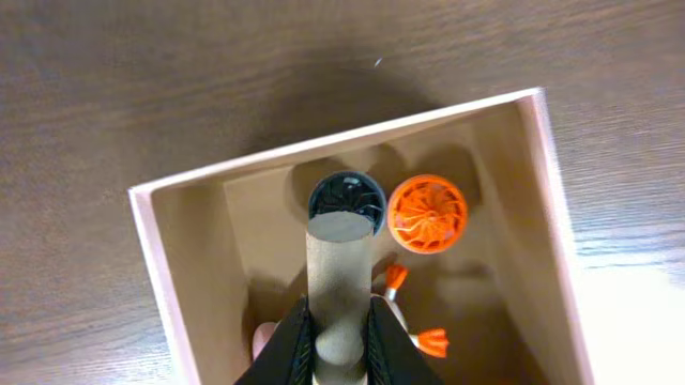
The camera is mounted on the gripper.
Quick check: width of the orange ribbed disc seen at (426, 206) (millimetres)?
51 mm
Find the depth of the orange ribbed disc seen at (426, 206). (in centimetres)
22.8 cm
